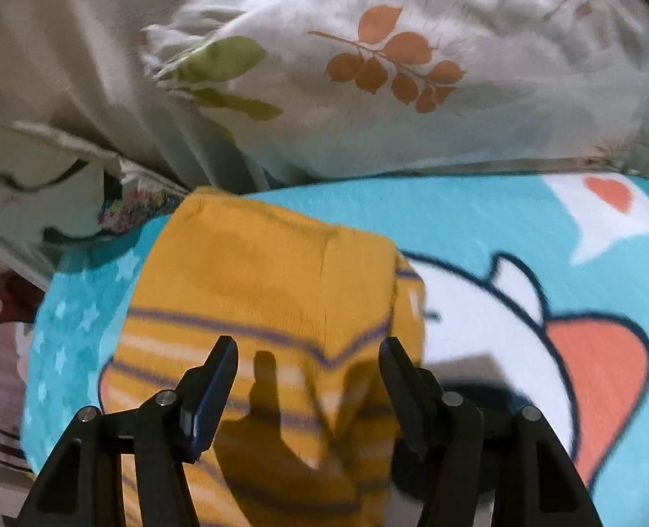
(1) Am I right that the spot at pixel (226,487) is closer to the camera than the spot at pixel (232,91), or not? Write 1 for yes and 0 for no.
Solution: 1
(2) Which of the spot at pixel (179,257) and the spot at pixel (355,280) is at the greater distance from the camera?
Solution: The spot at pixel (179,257)
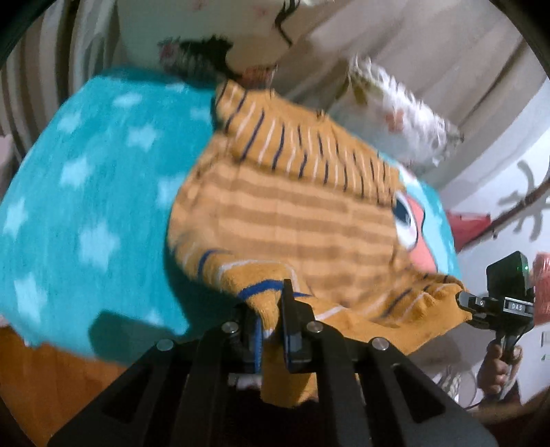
(3) Am I right that the spot at pixel (425,88) is closer to the camera than the spot at pixel (164,112), or not? Write 1 for yes and 0 for no.
Solution: 0
(4) Which of the spot at pixel (442,243) and the spot at pixel (132,331) is at the greater distance from the camera?
Solution: The spot at pixel (442,243)
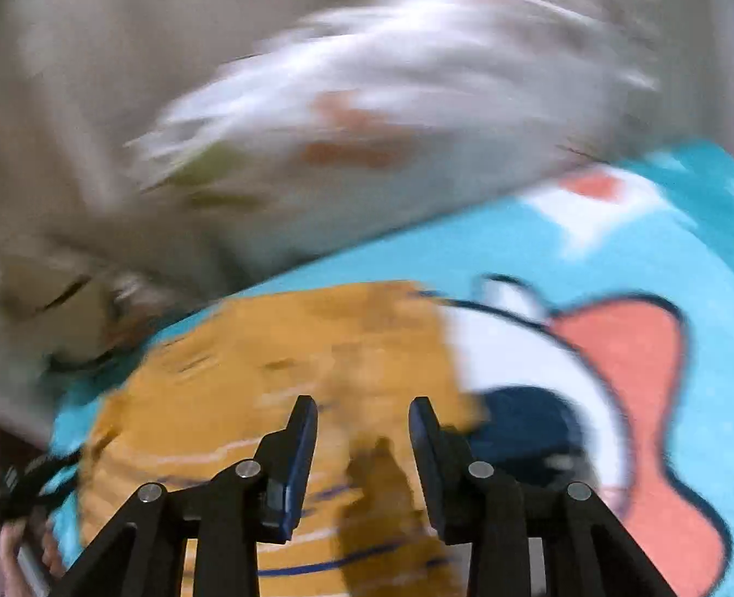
(5) Am I right that the spot at pixel (207,243) is closer to the camera than the spot at pixel (419,378), or not? Write 1 for yes and 0 for no.
Solution: 0
(6) Which of the spot at pixel (238,365) and the spot at pixel (555,333) is at the greater distance from the camera?
Solution: The spot at pixel (238,365)
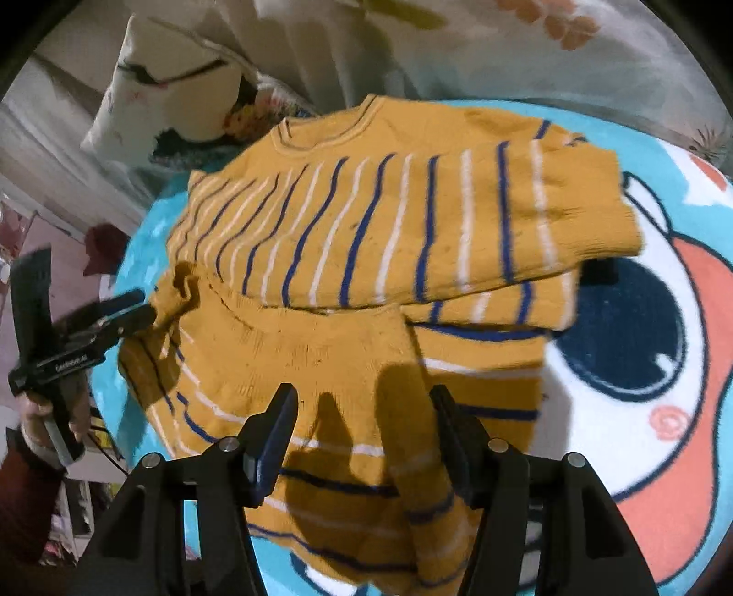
(7) Am I right that the spot at pixel (564,165) is closer to the camera than the spot at pixel (226,145), or not? Write 1 for yes and 0 for no.
Solution: 1
(8) Which of the spot at pixel (425,154) and the spot at pixel (252,497) is at the greater distance from the camera?
Solution: The spot at pixel (425,154)
